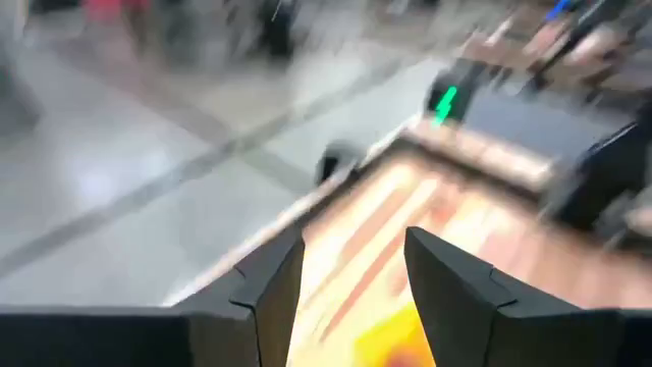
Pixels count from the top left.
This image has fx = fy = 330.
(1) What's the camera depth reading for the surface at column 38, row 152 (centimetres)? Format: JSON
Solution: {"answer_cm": 205}
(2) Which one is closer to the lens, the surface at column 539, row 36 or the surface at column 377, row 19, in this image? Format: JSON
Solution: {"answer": "surface at column 539, row 36"}
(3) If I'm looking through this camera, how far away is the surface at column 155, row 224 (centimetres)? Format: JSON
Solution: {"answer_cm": 167}
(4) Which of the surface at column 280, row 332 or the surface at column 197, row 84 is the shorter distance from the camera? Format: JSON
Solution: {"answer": "surface at column 280, row 332"}
